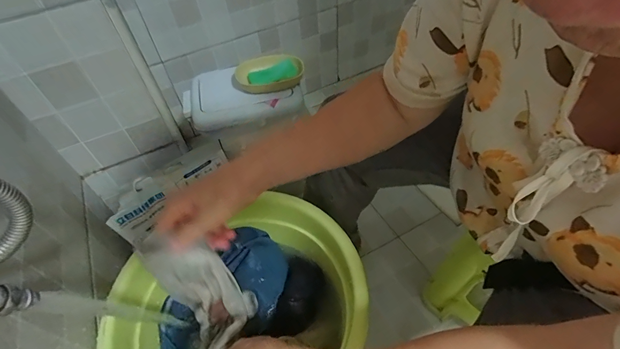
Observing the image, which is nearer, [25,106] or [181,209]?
[181,209]

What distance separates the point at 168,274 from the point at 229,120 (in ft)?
1.340

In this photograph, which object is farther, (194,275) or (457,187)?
(457,187)

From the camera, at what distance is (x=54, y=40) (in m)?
0.507

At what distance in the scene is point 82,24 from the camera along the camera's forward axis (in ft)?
1.672

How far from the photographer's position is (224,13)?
100.9 cm

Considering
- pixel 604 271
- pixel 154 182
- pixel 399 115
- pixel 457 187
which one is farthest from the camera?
pixel 154 182

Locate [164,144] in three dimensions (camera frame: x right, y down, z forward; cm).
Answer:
(-30.8, -6.3, 70.0)

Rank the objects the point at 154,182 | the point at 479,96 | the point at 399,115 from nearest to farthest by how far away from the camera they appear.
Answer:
the point at 479,96 → the point at 399,115 → the point at 154,182

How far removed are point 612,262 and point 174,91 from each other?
1062 millimetres

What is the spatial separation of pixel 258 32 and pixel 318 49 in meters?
0.244

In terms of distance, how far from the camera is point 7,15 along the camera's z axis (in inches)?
18.88

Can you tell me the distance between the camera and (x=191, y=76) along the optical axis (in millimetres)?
1031

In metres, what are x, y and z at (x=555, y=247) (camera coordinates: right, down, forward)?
(0.199, 0.059, 0.268)

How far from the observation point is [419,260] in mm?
842

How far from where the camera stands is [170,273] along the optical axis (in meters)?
0.347

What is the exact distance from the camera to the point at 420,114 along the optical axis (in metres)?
0.399

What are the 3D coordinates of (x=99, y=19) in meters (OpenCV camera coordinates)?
(-0.331, -0.245, 0.519)

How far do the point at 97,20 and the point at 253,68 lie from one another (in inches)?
12.65

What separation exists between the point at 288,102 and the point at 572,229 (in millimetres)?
566

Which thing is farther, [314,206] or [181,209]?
[314,206]

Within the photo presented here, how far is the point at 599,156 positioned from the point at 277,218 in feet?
1.445

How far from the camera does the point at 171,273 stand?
1.139ft
